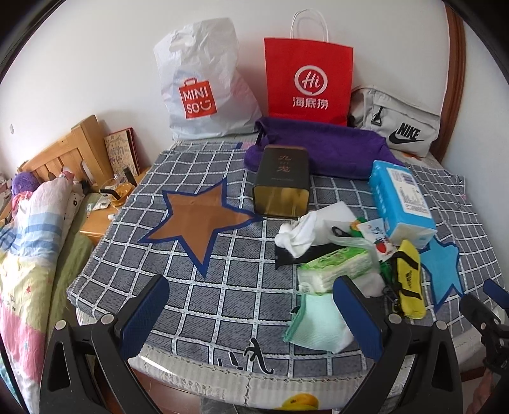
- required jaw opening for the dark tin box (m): 0.077
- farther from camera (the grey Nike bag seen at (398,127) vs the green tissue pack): grey Nike bag
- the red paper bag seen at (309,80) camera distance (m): 0.388
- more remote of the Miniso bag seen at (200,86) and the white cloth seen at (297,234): Miniso bag
